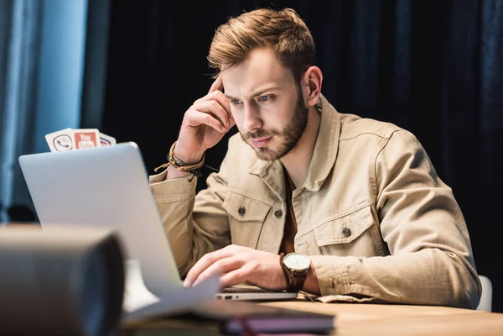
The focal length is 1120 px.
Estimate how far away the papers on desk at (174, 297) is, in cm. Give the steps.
Edge pixels: (125, 290), (215, 298)
True size: about 7.3 cm
Size in pixels = sqrt((215 - 125)^2 + (298 - 290)^2) = 90 px
Distance from the camera = focal length * true size / size in pixels = 1120 * 7.3 / 90 = 90.8 cm
